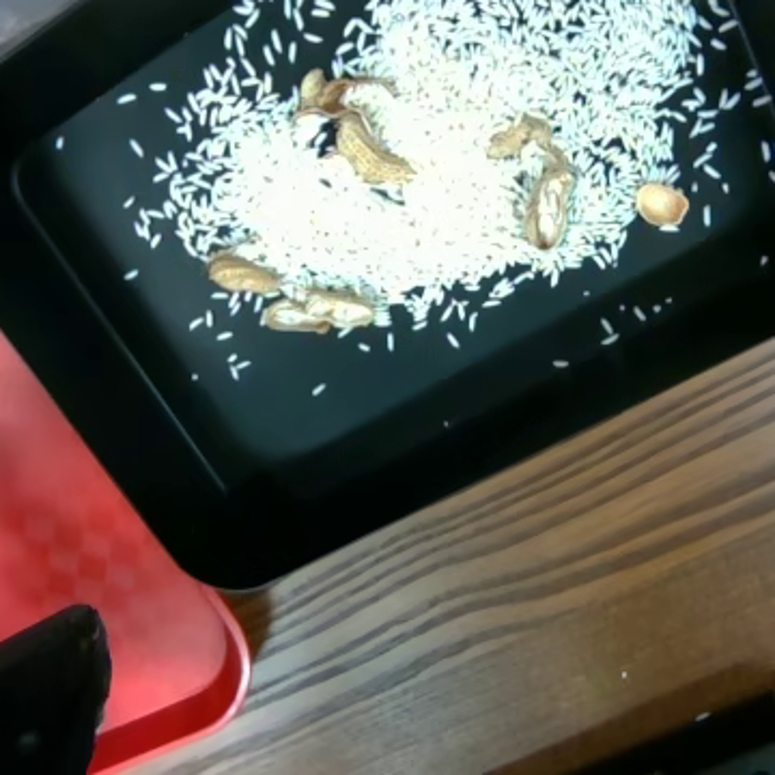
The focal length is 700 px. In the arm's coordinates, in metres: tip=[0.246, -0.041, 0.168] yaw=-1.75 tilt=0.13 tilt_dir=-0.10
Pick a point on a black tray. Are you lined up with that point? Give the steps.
Black tray: at (263, 472)
Where the gripper would land: (448, 340)
Offset right in the image ≈ -0.074 m
Offset up in the image ≈ -0.056 m
Image right, in the arm's axes = (cos(yaw), sin(yaw)) = (cos(-1.75), sin(-1.75)) = (-0.178, -0.984)
Image up, in the arm's axes = (-sin(yaw), cos(yaw)) = (0.984, -0.178)
Move = offset right × image right + offset up × image up = -0.074 × (-0.178, -0.984) + (-0.056) × (0.984, -0.178) = (-0.042, 0.083) m
New position = tip + move = (0.246, -0.041) + (-0.042, 0.083) = (0.204, 0.042) m
Distance to move = √((-0.042)² + 0.083²) = 0.093 m
Lined up (within 0.02 m)? 0.093 ≥ 0.02, so no
